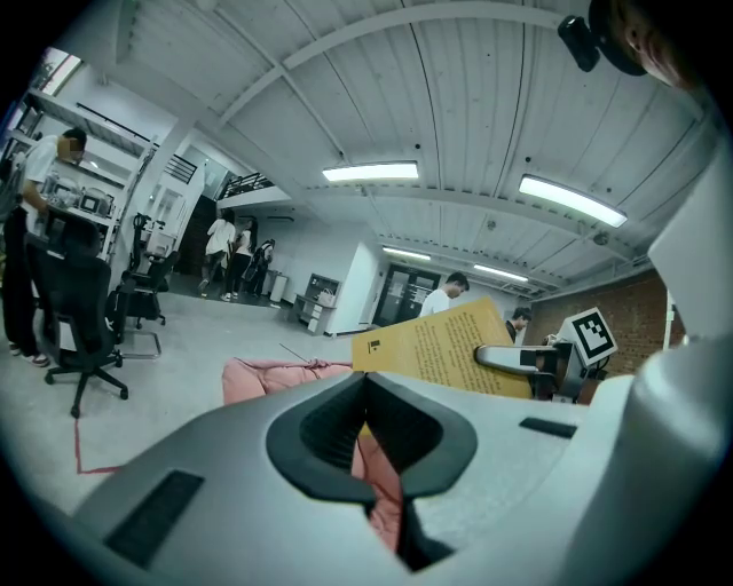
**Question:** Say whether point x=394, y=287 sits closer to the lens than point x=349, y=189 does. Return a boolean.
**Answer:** false

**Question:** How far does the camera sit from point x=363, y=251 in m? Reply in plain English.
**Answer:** Estimated at 4.25 meters.

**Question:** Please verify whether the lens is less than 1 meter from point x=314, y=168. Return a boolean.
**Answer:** false

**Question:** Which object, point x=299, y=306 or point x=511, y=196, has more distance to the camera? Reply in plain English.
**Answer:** Looks like point x=299, y=306.

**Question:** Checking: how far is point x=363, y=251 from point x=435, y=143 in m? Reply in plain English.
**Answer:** I'd say 2.98 meters.

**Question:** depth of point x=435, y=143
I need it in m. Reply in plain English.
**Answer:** That's 1.43 meters.

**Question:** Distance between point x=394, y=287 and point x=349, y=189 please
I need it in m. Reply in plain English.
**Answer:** That's roughly 3.32 meters.

